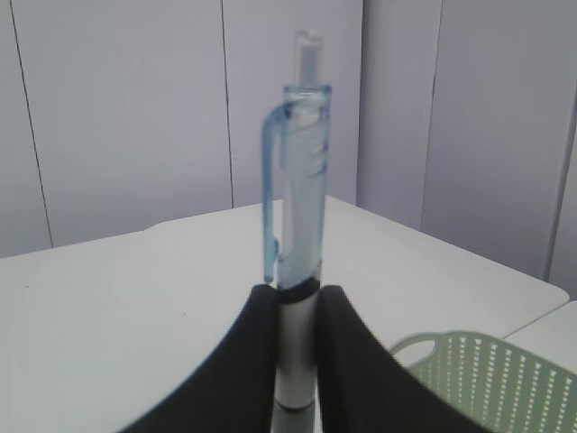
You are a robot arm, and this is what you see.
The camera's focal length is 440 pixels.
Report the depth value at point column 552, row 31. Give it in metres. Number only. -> 0.761
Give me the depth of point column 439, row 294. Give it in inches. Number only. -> 24.5
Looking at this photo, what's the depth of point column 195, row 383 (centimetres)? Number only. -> 7.5
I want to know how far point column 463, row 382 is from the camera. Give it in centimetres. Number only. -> 38.2
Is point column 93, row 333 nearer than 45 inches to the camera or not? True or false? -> true
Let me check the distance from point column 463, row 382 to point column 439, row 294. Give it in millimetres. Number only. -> 248
